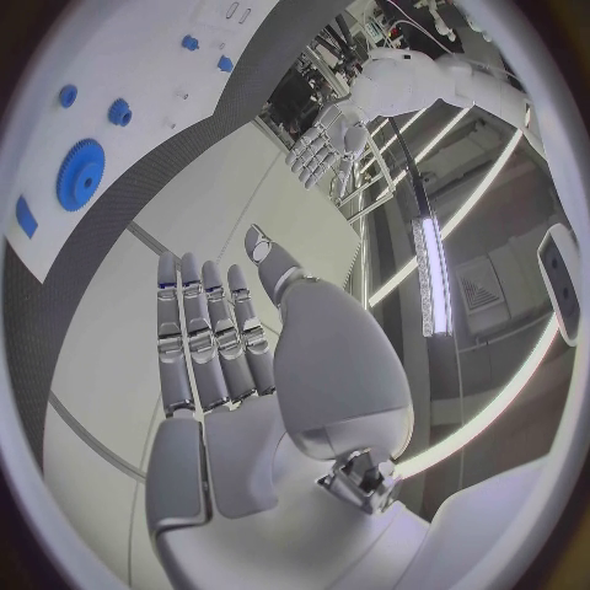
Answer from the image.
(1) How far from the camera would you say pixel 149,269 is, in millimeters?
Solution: Around 795 mm.
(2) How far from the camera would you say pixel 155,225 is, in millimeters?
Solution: Around 822 mm.
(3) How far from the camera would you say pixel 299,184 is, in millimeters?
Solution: Around 1213 mm.
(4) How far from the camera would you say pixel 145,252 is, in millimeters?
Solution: Around 780 mm.
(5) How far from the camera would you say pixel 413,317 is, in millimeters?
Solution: Around 1891 mm.
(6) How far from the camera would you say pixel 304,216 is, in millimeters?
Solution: Around 1220 mm.
